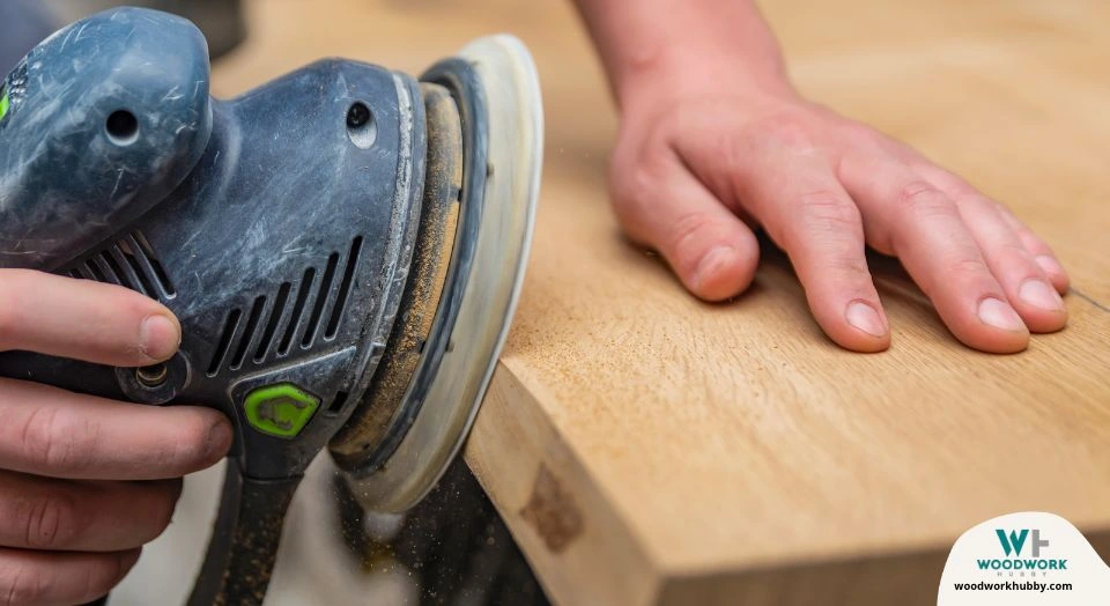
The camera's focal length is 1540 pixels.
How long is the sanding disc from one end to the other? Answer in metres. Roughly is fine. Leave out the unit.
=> 0.15
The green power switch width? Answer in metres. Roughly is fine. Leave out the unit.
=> 0.02
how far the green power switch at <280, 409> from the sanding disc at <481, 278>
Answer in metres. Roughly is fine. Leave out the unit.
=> 0.07
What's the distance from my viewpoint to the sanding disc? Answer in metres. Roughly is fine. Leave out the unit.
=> 0.48
